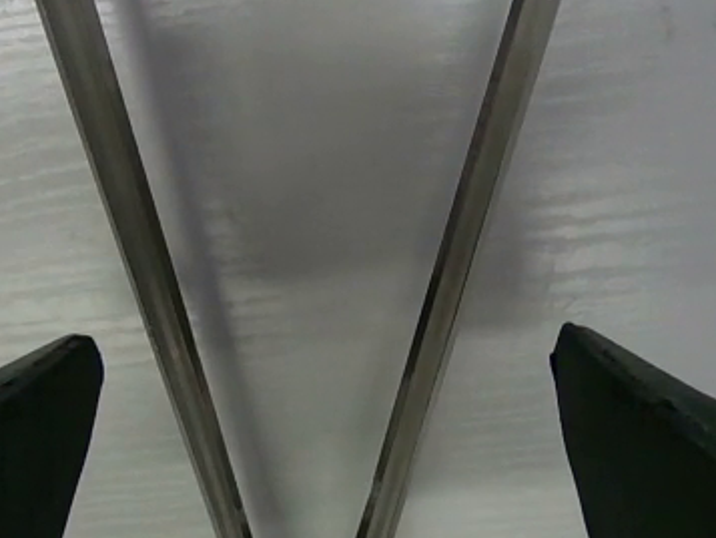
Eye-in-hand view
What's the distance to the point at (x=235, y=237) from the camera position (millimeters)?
~162 mm
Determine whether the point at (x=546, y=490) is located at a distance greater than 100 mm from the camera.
yes
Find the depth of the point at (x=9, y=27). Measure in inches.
~5.7 in
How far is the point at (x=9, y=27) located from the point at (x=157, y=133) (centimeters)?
~3.3 cm
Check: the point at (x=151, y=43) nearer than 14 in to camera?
yes
